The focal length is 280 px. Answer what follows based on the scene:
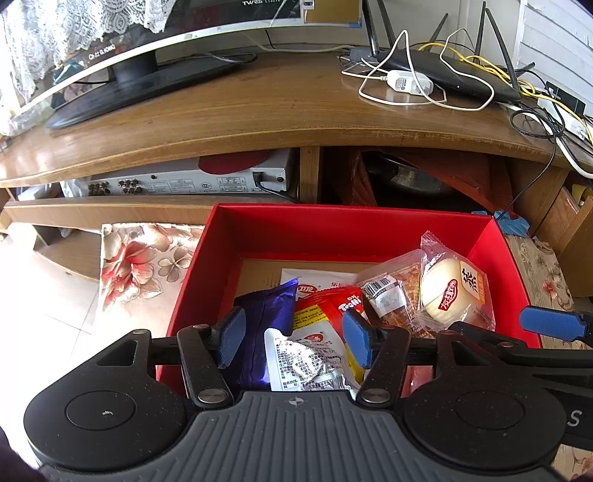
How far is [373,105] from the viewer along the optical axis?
25.4 centimetres

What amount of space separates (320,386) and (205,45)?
2.269ft

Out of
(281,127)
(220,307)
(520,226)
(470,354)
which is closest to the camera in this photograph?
(470,354)

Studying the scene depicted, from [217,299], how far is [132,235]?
0.558ft

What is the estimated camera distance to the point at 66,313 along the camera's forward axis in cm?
53.4

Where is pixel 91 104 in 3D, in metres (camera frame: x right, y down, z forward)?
(-0.406, -0.290, 0.380)

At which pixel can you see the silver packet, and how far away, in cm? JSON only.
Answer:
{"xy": [310, 362], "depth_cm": 15.6}

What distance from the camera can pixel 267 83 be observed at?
1.048 ft

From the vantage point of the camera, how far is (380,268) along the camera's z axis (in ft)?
0.790

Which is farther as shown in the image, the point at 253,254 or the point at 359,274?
the point at 253,254

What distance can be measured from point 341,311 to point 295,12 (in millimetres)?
400

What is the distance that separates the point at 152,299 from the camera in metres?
0.263

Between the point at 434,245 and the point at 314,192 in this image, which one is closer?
the point at 434,245

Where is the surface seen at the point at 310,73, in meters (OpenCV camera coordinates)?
(0.021, -0.256, 0.344)

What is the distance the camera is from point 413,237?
0.254 m

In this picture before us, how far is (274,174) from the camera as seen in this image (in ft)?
0.976

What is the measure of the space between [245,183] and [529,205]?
486 millimetres

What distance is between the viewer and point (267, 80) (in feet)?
1.083

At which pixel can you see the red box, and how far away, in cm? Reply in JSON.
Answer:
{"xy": [352, 226], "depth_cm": 25.4}
